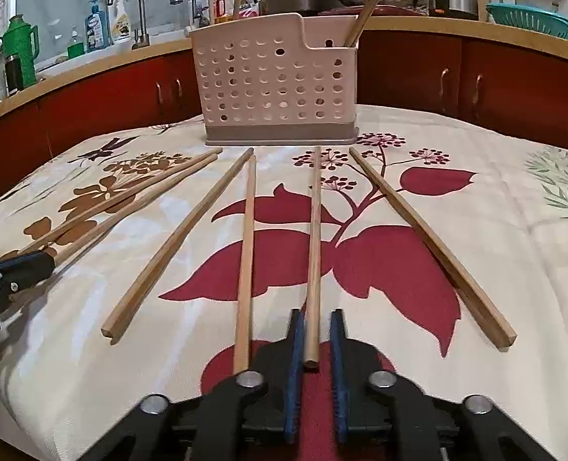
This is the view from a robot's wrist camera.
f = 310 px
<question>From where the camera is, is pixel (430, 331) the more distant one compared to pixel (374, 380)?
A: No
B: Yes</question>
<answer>B</answer>
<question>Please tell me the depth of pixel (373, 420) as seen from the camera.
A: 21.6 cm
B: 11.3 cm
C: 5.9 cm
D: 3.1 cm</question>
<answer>C</answer>
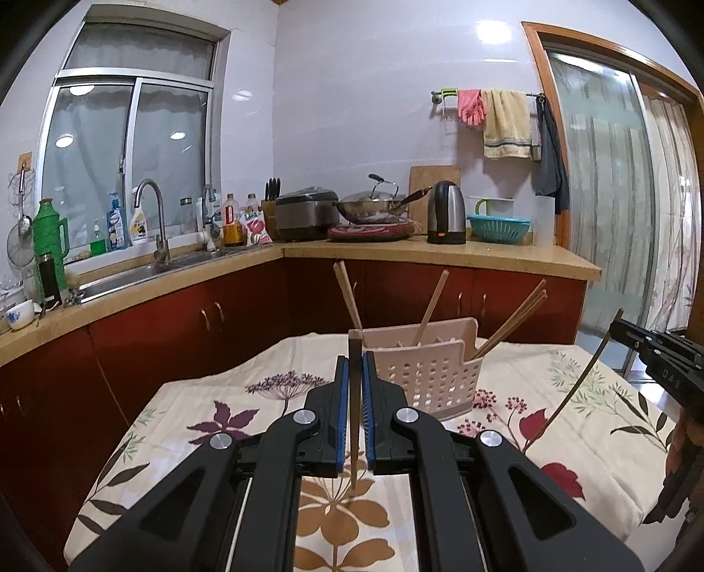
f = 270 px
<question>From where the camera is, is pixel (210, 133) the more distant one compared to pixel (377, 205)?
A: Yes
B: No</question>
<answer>A</answer>
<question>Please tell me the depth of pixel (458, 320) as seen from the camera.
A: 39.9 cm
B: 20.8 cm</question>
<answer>A</answer>
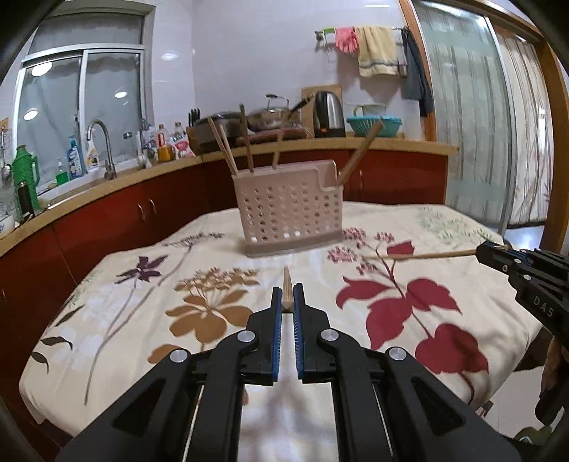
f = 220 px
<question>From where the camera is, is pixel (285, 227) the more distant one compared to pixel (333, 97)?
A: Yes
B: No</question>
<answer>B</answer>
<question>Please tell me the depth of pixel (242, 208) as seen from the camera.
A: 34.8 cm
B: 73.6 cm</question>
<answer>A</answer>
